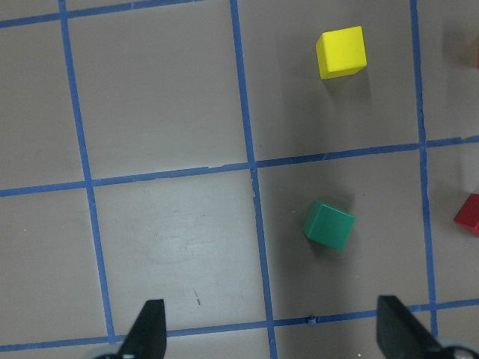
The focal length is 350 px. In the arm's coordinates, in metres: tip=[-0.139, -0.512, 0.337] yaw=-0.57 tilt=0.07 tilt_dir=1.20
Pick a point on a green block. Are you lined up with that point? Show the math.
Green block: at (328, 226)
Going straight down, the gripper lands at: (255, 210)
Offset right in the image ≈ 0.095 m
Offset up in the image ≈ -0.016 m
Image right, in the arm's axes = (cos(yaw), sin(yaw)) = (cos(-0.57), sin(-0.57)) = (0.842, -0.540)
Image up, in the arm's axes = (-sin(yaw), cos(yaw)) = (0.540, 0.842)
Move = offset right * image right + offset up * image up = 0.095 * (0.842, -0.540) + (-0.016) * (0.540, 0.842) = (0.071, -0.065) m
New position = tip + move = (-0.139, -0.512) + (0.071, -0.065) = (-0.068, -0.577) m
Distance to move = sqrt(0.071^2 + (-0.065)^2) = 0.096 m
Lined up (within 0.02 m)? 0.096 >= 0.02, so no
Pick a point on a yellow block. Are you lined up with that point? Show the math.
Yellow block: at (340, 48)
Going straight down, the gripper lands at: (255, 210)
Offset right in the image ≈ 0.108 m
Offset up in the image ≈ 0.212 m
Image right, in the arm's axes = (cos(yaw), sin(yaw)) = (cos(-0.57), sin(-0.57)) = (0.842, -0.540)
Image up, in the arm's axes = (-sin(yaw), cos(yaw)) = (0.540, 0.842)
Move = offset right * image right + offset up * image up = 0.108 * (0.842, -0.540) + 0.212 * (0.540, 0.842) = (0.205, 0.120) m
New position = tip + move = (-0.139, -0.512) + (0.205, 0.120) = (0.066, -0.392) m
Distance to move = sqrt(0.205^2 + 0.120^2) = 0.238 m
Lined up (within 0.02 m)? 0.238 >= 0.02, so no
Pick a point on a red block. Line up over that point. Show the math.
Red block: at (466, 218)
Going straight down, the gripper lands at: (255, 210)
Offset right in the image ≈ 0.292 m
Offset up in the image ≈ -0.013 m
Image right, in the arm's axes = (cos(yaw), sin(yaw)) = (cos(-0.57), sin(-0.57)) = (0.842, -0.540)
Image up, in the arm's axes = (-sin(yaw), cos(yaw)) = (0.540, 0.842)
Move = offset right * image right + offset up * image up = 0.292 * (0.842, -0.540) + (-0.013) * (0.540, 0.842) = (0.239, -0.169) m
New position = tip + move = (-0.139, -0.512) + (0.239, -0.169) = (0.100, -0.681) m
Distance to move = sqrt(0.239^2 + (-0.169)^2) = 0.293 m
Already lined up (within 0.02 m)? 0.293 >= 0.02, so no
